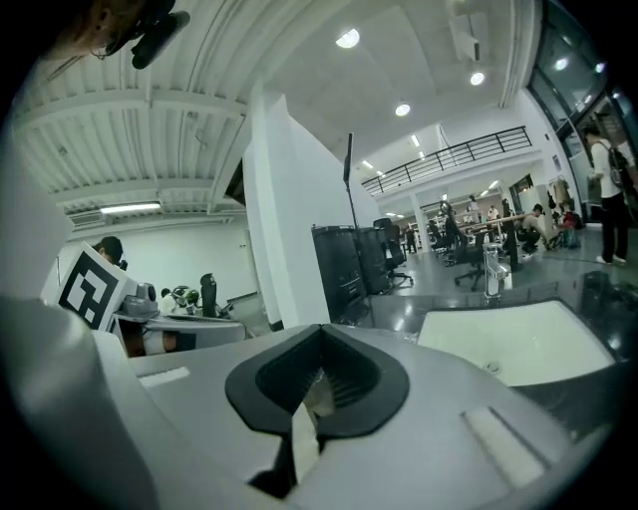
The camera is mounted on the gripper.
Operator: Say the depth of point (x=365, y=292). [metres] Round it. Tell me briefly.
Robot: Point (x=365, y=292) appears at a camera distance of 1.51 metres.
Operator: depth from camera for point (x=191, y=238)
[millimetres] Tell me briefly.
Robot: Along the camera's viewing axis, point (x=191, y=238) is 3111 millimetres out.
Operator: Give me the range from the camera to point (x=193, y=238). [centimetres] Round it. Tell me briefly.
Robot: The camera sees point (x=193, y=238) at a depth of 315 centimetres.
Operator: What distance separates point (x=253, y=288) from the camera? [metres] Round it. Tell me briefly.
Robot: The estimated depth of point (x=253, y=288) from the camera is 4.05 metres.
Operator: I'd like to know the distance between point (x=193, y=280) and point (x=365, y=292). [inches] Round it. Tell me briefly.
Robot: The segment joining point (x=193, y=280) and point (x=365, y=292) has a length of 154 inches.
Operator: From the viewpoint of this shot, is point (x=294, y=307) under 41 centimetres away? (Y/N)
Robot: N.
